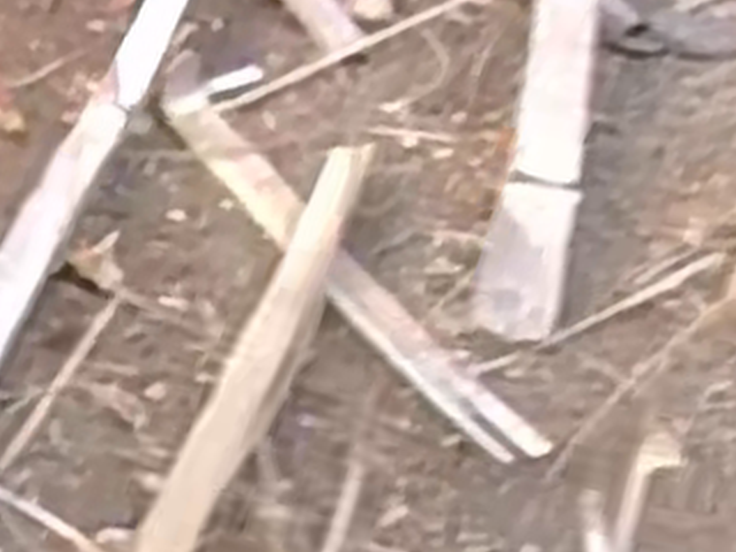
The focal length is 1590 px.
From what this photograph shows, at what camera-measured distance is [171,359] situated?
781mm

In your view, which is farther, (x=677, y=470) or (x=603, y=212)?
(x=603, y=212)

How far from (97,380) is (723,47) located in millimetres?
535

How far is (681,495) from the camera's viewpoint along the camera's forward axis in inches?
30.72

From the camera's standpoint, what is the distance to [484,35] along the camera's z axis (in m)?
1.052

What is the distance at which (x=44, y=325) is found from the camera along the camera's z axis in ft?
2.528

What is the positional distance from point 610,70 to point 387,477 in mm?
416

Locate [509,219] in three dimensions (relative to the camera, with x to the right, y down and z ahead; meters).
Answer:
(0.076, -0.031, 0.873)

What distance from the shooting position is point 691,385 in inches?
32.85

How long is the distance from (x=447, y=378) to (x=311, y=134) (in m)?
0.219

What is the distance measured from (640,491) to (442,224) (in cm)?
19.3

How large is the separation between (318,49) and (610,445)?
33.6cm

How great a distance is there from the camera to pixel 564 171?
2.975 feet

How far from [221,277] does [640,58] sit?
37.9 cm

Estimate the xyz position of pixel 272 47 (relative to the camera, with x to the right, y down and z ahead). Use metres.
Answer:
(-0.060, -0.144, 0.996)

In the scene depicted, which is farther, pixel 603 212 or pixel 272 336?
pixel 603 212

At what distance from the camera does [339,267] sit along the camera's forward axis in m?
0.844

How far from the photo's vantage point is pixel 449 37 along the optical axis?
104.9 centimetres

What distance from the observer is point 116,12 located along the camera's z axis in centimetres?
101.4

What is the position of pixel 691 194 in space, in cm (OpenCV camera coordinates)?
(18.8, -4.9, 96.0)
